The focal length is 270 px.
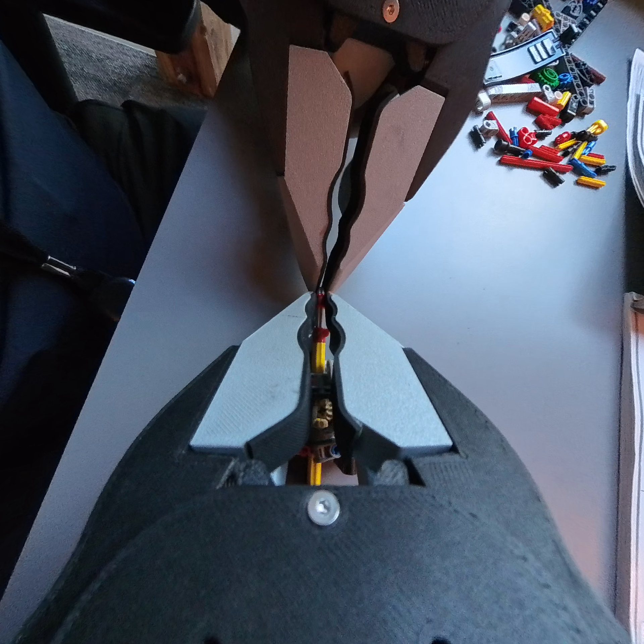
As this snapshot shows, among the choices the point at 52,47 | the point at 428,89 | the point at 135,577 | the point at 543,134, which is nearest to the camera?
the point at 135,577

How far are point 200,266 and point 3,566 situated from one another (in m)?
0.262

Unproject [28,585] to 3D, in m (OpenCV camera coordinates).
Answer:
(-0.132, 0.118, 0.122)

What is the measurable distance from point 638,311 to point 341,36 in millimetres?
264

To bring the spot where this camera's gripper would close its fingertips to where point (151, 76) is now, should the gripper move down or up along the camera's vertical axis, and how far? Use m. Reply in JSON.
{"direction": "up", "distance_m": 0.817}

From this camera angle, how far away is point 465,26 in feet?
0.309

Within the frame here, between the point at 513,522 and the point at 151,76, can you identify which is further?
the point at 151,76

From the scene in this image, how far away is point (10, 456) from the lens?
0.181 meters

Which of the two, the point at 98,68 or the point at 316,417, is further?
the point at 98,68

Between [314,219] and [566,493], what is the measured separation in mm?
230

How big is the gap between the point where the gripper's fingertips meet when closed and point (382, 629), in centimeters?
12.9

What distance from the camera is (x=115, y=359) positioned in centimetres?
14.3

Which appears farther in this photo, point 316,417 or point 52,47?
point 52,47

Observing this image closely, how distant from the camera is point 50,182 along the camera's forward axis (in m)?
0.163

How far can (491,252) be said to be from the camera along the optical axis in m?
0.196

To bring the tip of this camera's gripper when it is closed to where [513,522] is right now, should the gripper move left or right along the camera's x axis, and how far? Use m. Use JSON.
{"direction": "right", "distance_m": 0.037}

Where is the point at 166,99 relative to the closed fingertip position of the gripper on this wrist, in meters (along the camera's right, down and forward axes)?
(-0.526, -0.736, 0.759)

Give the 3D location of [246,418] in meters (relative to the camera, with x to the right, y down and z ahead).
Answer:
(-0.020, 0.025, 0.071)

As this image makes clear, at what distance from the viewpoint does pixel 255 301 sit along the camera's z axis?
0.530 feet

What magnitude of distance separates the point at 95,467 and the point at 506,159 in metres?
0.330

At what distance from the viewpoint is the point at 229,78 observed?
18.4 cm

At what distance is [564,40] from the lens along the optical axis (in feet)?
0.716

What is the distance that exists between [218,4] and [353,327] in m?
0.241

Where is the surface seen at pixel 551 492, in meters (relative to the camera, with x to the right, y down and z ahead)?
(0.146, 0.108, 0.172)

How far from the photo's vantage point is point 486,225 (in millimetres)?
199

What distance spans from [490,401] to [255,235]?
0.185 m

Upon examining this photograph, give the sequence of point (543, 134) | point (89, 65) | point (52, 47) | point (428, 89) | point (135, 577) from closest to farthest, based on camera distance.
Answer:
point (135, 577), point (428, 89), point (543, 134), point (52, 47), point (89, 65)
